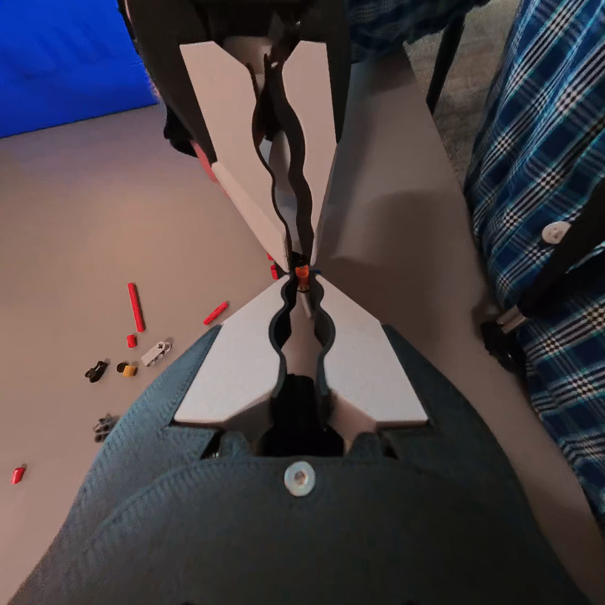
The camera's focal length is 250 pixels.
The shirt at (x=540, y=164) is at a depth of 11.9cm.
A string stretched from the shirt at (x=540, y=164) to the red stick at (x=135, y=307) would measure 27.8cm.
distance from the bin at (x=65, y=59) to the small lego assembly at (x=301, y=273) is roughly 32.5cm
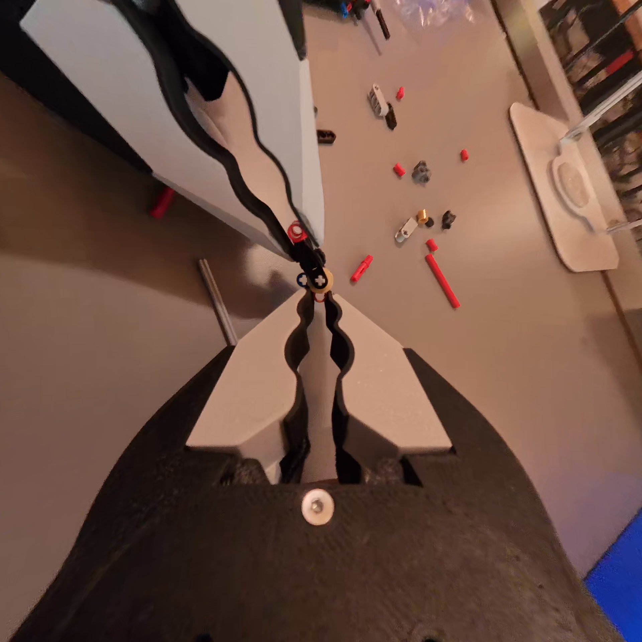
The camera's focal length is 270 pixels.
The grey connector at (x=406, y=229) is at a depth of 19.9cm.
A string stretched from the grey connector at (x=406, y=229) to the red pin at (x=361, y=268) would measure 5.4cm.
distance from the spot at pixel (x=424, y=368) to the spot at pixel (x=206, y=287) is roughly 10.9cm
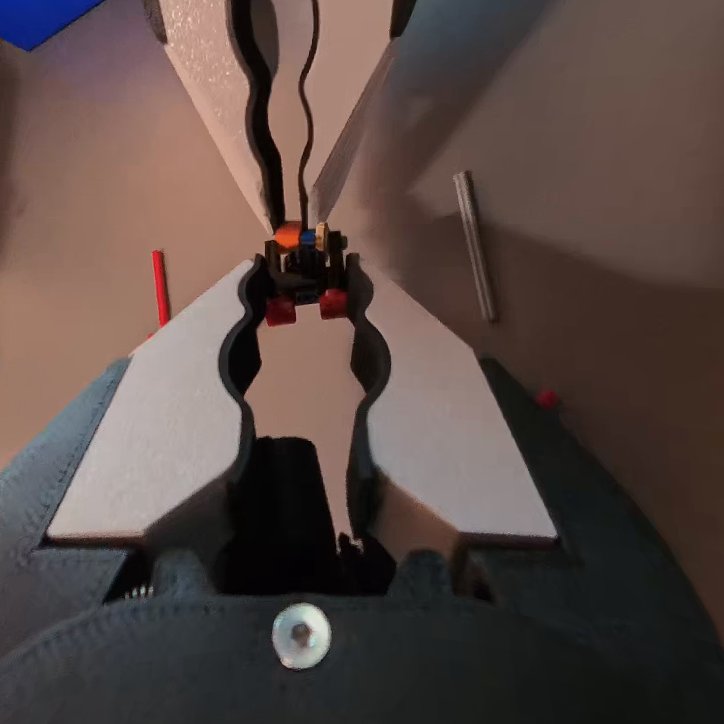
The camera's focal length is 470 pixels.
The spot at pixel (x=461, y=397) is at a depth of 8.8cm.
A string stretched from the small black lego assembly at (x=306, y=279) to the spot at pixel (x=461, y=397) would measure 6.7cm.
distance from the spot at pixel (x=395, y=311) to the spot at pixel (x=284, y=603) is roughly 6.8cm
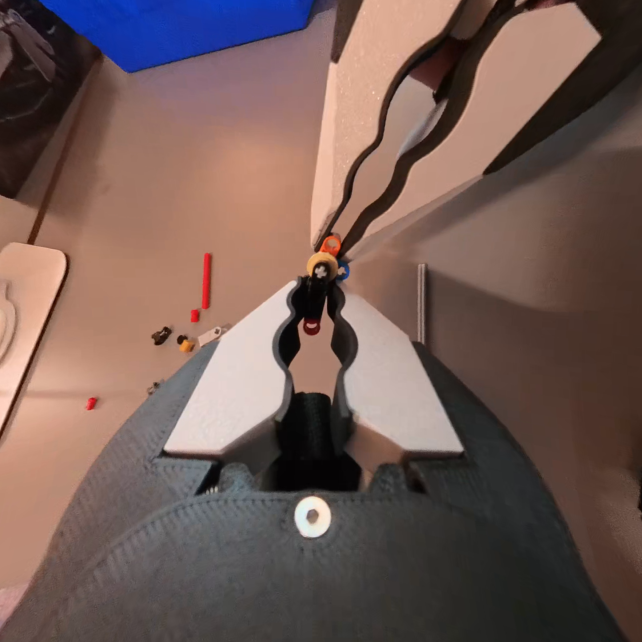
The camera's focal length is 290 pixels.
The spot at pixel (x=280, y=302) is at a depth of 11.4cm.
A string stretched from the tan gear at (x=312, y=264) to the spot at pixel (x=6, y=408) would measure 37.9cm.
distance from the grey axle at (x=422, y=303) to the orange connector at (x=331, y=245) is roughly 7.1cm
